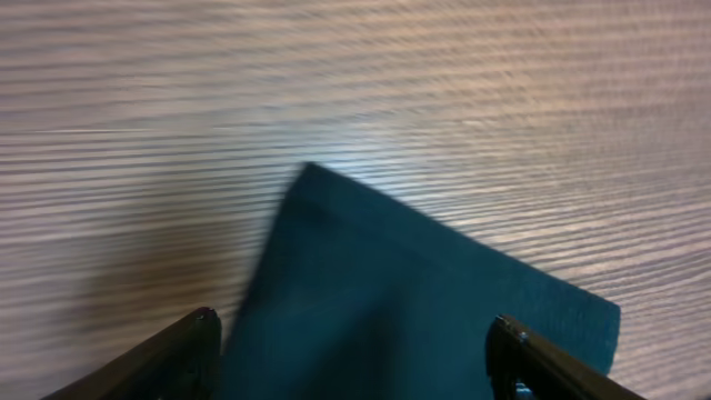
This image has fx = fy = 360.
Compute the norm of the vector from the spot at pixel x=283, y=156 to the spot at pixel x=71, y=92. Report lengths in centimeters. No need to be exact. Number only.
8

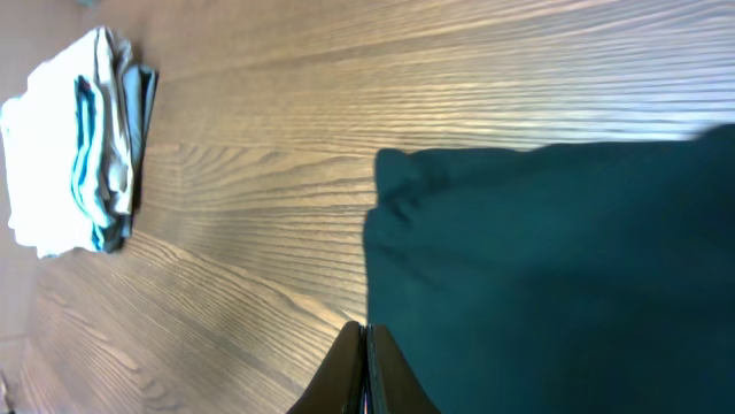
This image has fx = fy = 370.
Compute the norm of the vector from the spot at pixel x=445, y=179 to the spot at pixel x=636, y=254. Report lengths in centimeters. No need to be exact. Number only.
11

